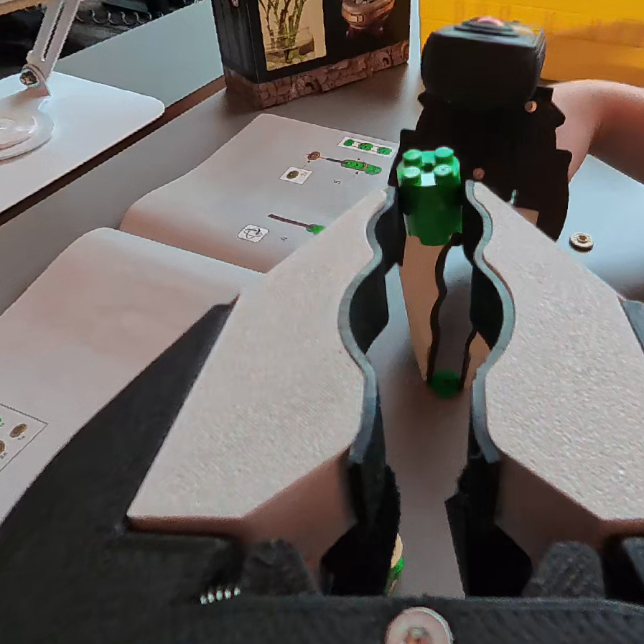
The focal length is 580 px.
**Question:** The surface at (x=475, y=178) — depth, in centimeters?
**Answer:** The surface at (x=475, y=178) sits about 28 centimeters away.

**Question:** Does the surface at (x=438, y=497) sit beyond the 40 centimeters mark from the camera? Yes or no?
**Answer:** No.

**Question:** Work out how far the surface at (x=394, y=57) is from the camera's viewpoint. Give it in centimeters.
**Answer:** Approximately 59 centimeters.

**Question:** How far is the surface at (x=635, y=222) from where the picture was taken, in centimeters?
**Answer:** 40 centimeters.

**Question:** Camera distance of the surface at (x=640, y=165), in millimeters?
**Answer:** 341 millimeters.

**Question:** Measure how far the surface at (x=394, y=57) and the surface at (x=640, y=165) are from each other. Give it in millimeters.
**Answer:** Just about 334 millimeters.

